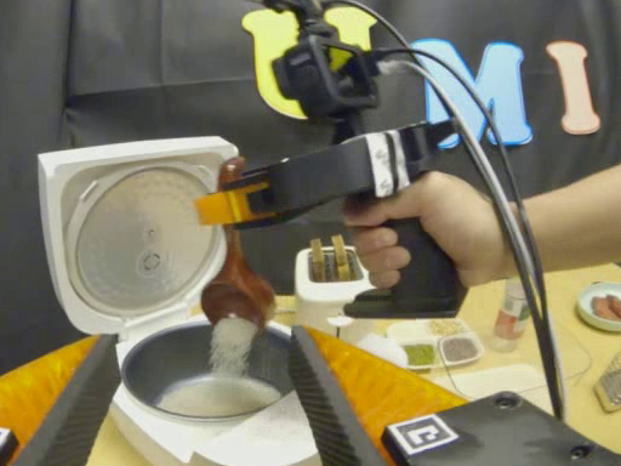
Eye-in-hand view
I want to know how far point <197, 254> is from the camera. [inches] 20.4 in.
I want to know how far point <449, 43> is from the camera. [inches] 36.7 in.
I want to know how far point <429, 29> is from the camera. [inches] 36.0 in.
I want to know how far point <4, 1> is from the camera. [inches] 21.7 in.
I want to know how far point <421, 358> is from the camera. [inches] 26.7 in.
I want to know how far point <120, 72> is from the camera. [inches] 33.7 in.
Is point <74, 130> less than 10 in from the camera? no
